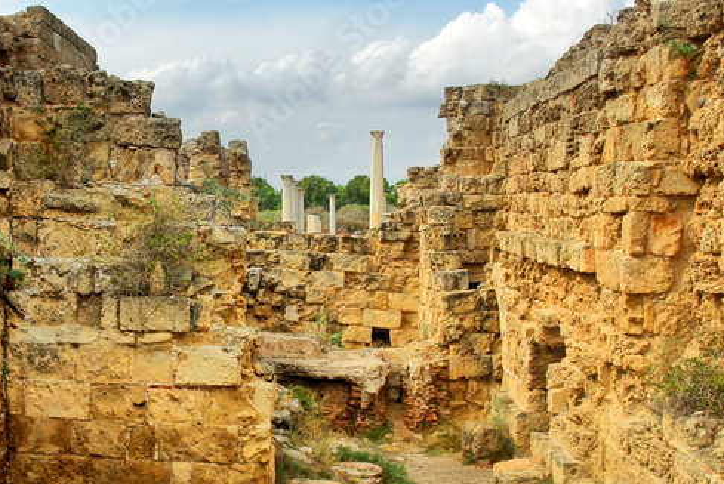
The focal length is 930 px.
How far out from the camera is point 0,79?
7.55 metres

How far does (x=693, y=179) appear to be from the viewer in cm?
679

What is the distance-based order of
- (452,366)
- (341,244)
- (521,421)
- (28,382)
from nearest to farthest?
(28,382) < (521,421) < (452,366) < (341,244)

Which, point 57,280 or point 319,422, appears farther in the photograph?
point 319,422

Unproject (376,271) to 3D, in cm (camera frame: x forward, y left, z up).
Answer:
(1435, -20, -47)

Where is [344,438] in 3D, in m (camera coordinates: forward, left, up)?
(10.41, 0.21, -2.22)

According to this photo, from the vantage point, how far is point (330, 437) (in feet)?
33.6

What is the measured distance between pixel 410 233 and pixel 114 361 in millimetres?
8065

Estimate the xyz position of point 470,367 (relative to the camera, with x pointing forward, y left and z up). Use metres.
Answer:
(11.69, -1.31, -1.57)

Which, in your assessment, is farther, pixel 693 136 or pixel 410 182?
pixel 410 182

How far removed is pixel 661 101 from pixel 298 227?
69.4ft

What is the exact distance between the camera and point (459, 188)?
13252mm

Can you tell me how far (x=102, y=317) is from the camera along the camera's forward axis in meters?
6.57

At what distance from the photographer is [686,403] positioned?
20.2ft

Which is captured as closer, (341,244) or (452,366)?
(452,366)

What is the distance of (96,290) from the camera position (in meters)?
6.57

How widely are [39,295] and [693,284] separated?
4.62 m

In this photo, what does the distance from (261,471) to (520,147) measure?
5196 millimetres

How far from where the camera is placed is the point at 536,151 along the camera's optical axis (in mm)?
9837

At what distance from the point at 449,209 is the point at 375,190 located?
1036cm

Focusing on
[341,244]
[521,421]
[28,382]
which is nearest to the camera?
[28,382]

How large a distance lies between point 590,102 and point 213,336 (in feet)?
12.6

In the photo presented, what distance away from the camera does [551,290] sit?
9333mm
